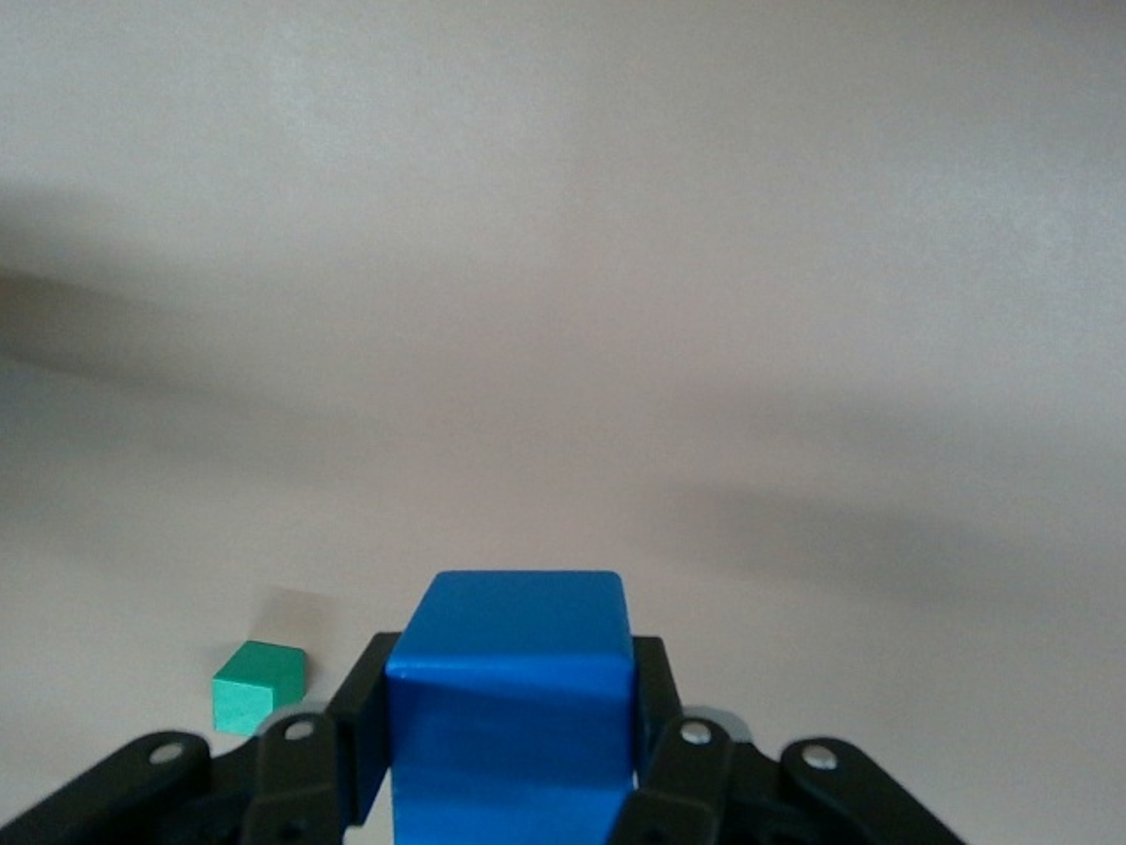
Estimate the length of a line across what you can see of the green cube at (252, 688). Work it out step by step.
Real span: about 6.7 cm
Endpoints: (213, 688), (305, 688)
Span in pixels = 305 - 213 = 92 px
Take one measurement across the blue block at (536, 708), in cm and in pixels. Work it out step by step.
Real span: about 4.6 cm
Endpoints: (391, 708), (632, 708)
Span in pixels = 632 - 391 = 241 px
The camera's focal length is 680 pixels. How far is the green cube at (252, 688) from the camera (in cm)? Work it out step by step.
Distance = focal length * real span / span in pixels = 680 * 6.7 / 92 = 49.5 cm
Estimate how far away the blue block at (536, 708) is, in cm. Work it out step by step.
Distance = focal length * real span / span in pixels = 680 * 4.6 / 241 = 13.0 cm
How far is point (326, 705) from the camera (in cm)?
12.6
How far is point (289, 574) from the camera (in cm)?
52.4
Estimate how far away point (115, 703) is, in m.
0.57
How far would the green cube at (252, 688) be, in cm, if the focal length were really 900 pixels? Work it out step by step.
Distance = focal length * real span / span in pixels = 900 * 6.7 / 92 = 65.5 cm
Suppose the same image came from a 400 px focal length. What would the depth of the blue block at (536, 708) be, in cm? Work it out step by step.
Distance = focal length * real span / span in pixels = 400 * 4.6 / 241 = 7.6 cm
